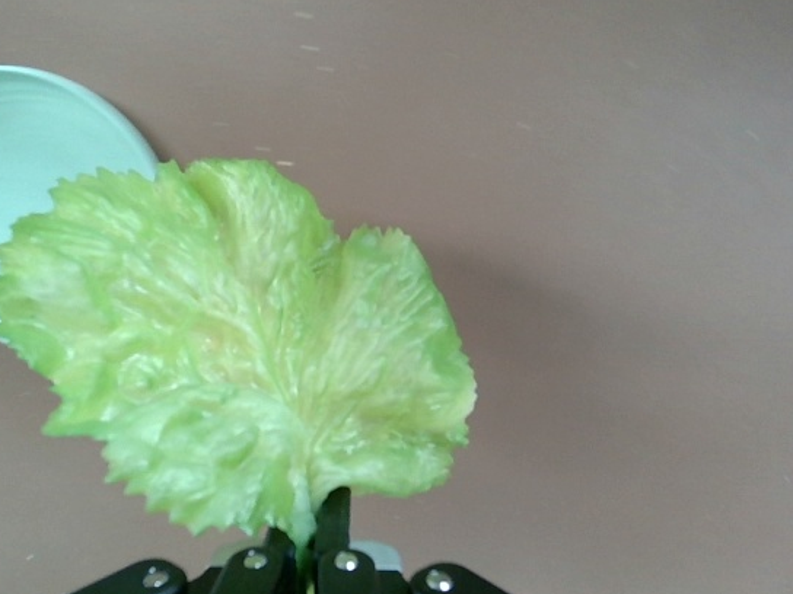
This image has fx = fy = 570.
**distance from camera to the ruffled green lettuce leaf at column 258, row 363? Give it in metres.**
0.131

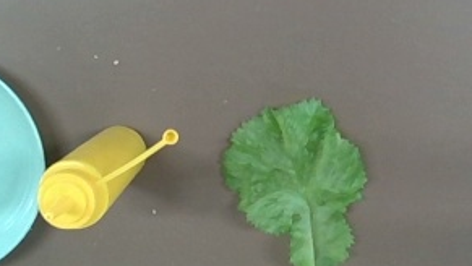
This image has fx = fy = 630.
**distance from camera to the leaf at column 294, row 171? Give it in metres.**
0.548

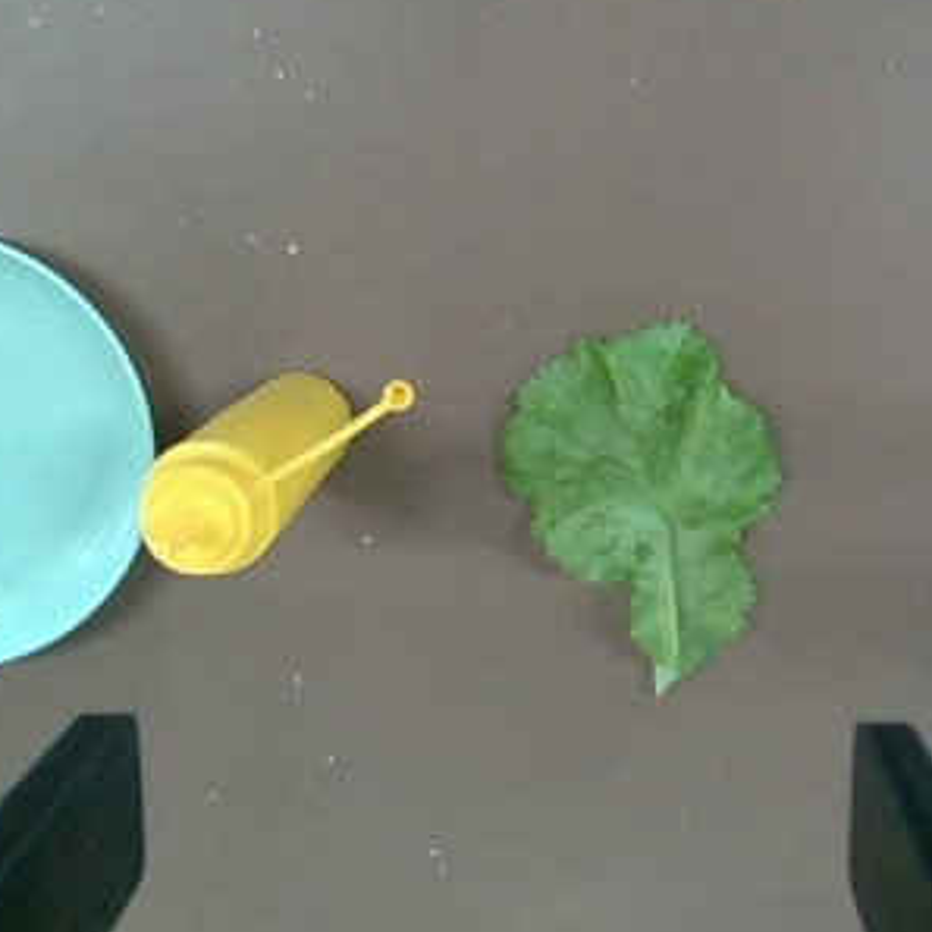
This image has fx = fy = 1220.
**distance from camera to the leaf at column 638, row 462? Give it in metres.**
0.546

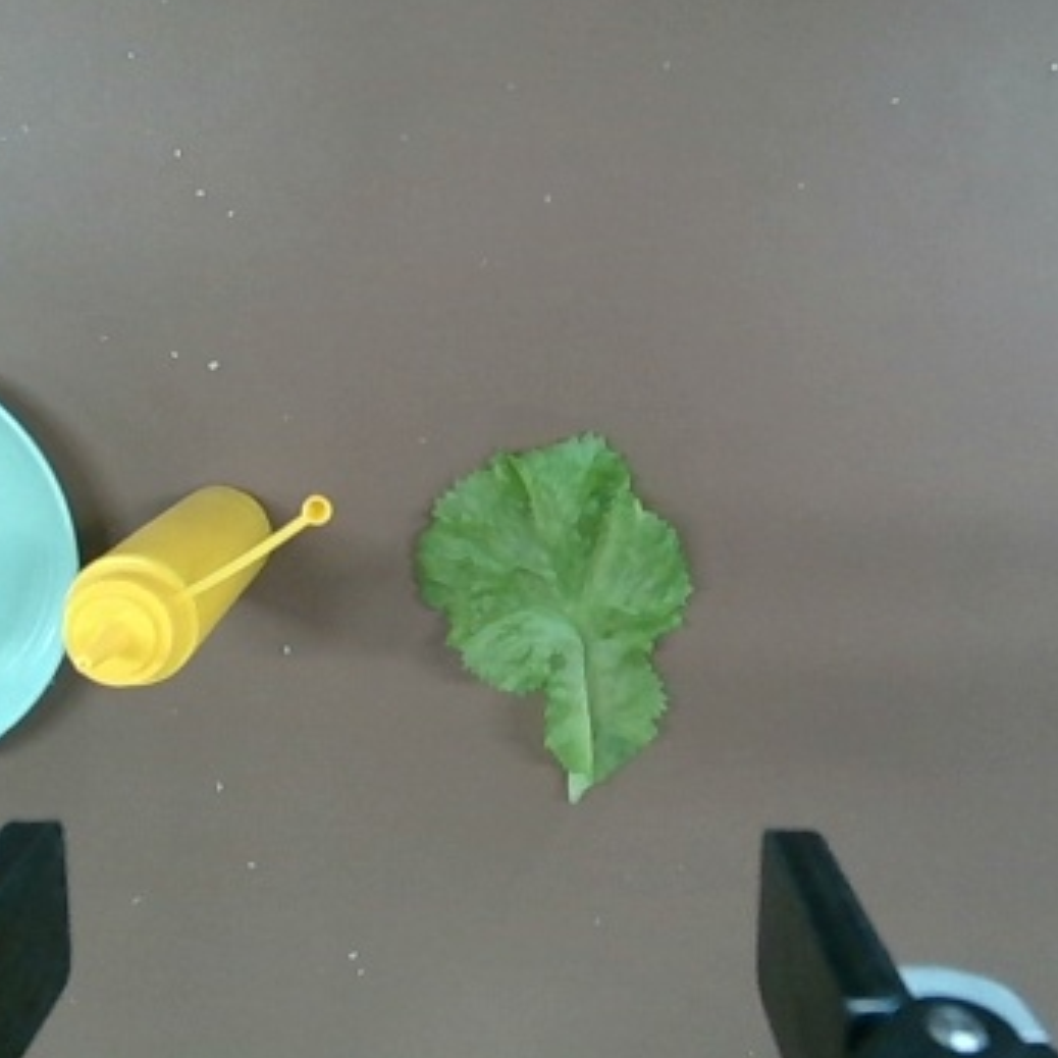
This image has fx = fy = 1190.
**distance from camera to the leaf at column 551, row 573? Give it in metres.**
0.542

